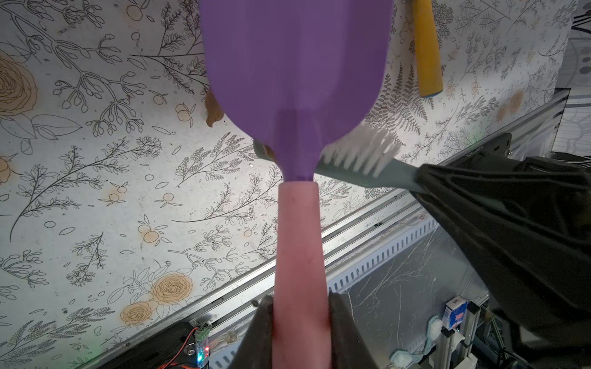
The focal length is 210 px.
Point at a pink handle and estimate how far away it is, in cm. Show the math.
Position in the image: (300, 300)
Edges: (275, 275), (325, 275)
Size in the image = 325 - 275 = 50 px
True size: about 1.9 cm
Distance from the camera = focal length * true size / size in the image = 210 * 1.9 / 50 = 8.0 cm
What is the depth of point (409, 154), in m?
0.32
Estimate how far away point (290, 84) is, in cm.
8.7
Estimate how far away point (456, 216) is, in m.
0.11
